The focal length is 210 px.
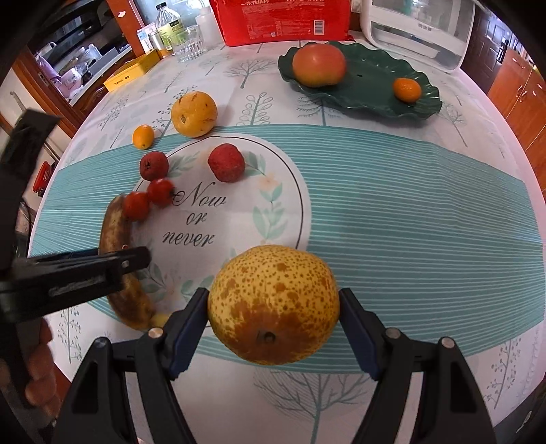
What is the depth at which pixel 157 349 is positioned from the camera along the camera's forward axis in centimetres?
6.4

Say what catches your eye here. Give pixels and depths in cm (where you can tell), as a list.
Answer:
- small orange [406, 89]: 17.1 cm
- red box [283, 20]
- big red-orange fruit [319, 65]: 17.2 cm
- speckled yellow pear [273, 304]: 8.2 cm
- green leaf-shaped dish [375, 92]: 20.1 cm

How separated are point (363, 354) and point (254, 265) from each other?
0.063m

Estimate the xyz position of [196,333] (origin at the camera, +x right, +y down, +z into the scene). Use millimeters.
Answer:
(-37, 47, 86)

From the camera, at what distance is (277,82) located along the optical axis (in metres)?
0.234

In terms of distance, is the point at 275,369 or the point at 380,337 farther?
the point at 275,369

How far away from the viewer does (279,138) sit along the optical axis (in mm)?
194

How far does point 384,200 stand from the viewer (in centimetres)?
15.9

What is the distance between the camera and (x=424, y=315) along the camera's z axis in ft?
0.402

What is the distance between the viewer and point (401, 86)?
172mm

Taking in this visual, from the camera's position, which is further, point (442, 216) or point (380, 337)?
point (442, 216)

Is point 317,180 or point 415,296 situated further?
point 317,180

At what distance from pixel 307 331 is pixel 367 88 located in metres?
0.286

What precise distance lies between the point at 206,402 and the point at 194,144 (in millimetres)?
253

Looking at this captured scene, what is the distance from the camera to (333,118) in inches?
7.74

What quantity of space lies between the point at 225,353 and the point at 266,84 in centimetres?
31.3

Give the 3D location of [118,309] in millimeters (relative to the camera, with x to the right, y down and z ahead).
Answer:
(-122, 59, 123)

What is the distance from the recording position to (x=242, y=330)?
0.083m
